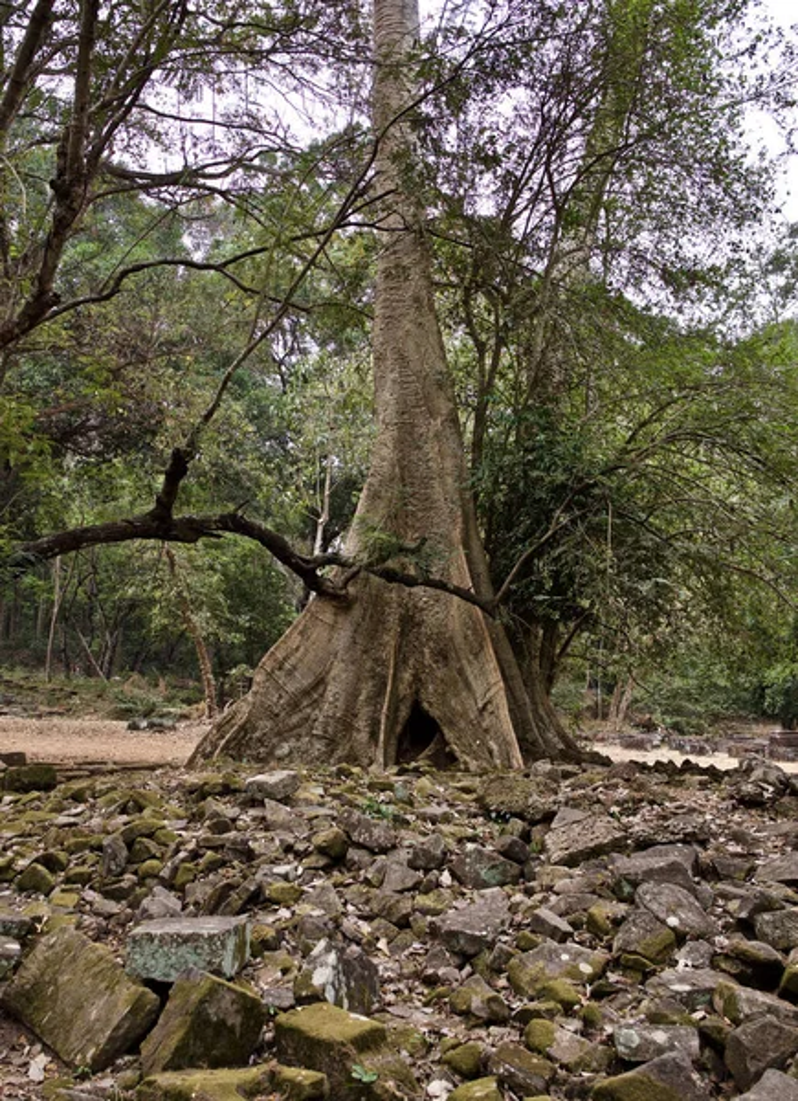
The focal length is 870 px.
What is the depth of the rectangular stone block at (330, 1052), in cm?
228.9
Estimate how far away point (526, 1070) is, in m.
2.293
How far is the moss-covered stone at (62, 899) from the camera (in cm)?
335.8
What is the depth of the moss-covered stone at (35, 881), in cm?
355.5
